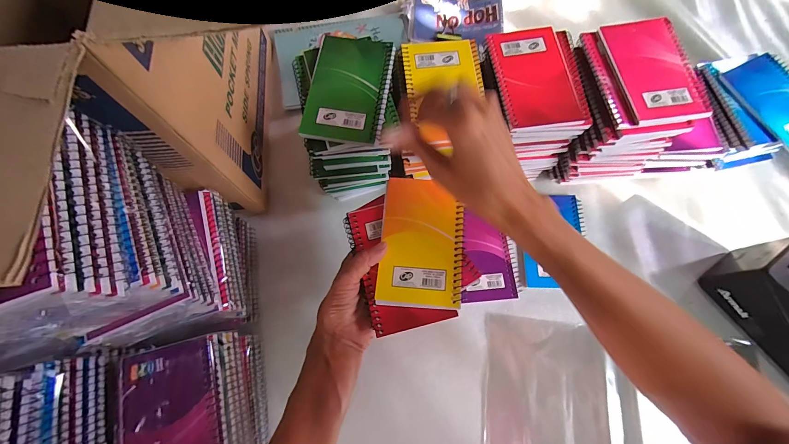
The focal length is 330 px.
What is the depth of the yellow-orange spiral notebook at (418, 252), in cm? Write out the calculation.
Endpoints: (418, 179), (418, 307)
Real span ≈ 12.8 cm
Span in pixels = 307 - 179 = 128 px
Depth = focal length · real span / span in pixels = 330 · 12.8 / 128 = 33.0 cm
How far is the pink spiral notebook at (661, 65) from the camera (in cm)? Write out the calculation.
Endpoints: (632, 22), (676, 122)
Real span ≈ 12.2 cm
Span in pixels = √((676 - 632)² + (122 - 22)²) = 109 px
Depth = focal length · real span / span in pixels = 330 · 12.2 / 109 = 36.9 cm
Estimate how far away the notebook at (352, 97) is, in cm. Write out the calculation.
Endpoints: (357, 38), (341, 142)
Real span ≈ 11.5 cm
Span in pixels = √((357 - 341)² + (142 - 38)²) = 105 px
Depth = focal length · real span / span in pixels = 330 · 11.5 / 105 = 36.1 cm
